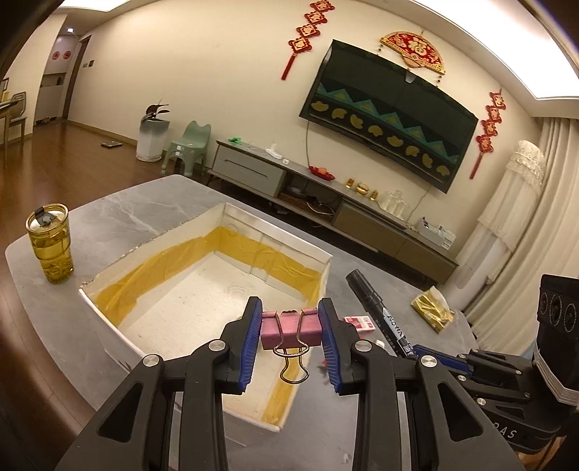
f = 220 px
[request] Give the pixel coordinates of a pink binder clip.
[reply] (291, 328)
[request] Which is further off, pixel (104, 262) or pixel (269, 157)?
[reply] Pixel (269, 157)
[request] As seen in the photo, which lies farther from the camera: pixel (411, 254) or the matt grey stone-look tabletop near (109, 217)?
[reply] Pixel (411, 254)
[request] Where in the image do you see the rough white foam-like box, and how far from the camera (in metres)?
[reply] (203, 290), 0.36 meters
